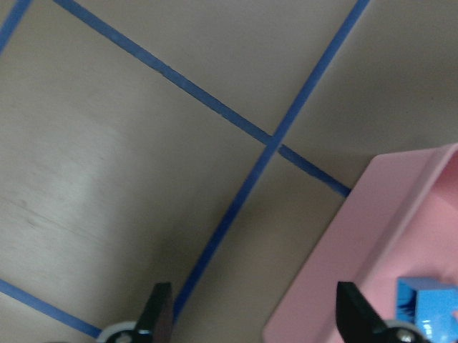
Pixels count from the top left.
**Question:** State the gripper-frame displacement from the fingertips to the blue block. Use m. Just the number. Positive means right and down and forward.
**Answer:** [+0.158, +0.072, +0.123]

